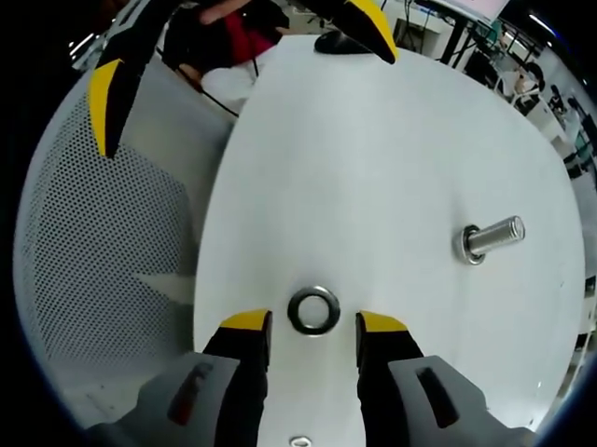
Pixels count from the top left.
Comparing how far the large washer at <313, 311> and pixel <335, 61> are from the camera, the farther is pixel <335, 61>.
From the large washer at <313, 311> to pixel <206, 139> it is 18.1 cm.
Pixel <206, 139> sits 16.3 cm from the camera.
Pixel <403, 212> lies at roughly 14.5 cm from the camera.
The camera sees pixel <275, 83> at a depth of 19.6 cm.
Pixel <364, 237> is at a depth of 14.0 cm.
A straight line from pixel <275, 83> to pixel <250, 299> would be 23.9 cm long.
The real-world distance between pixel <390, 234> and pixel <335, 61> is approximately 25.9 cm.
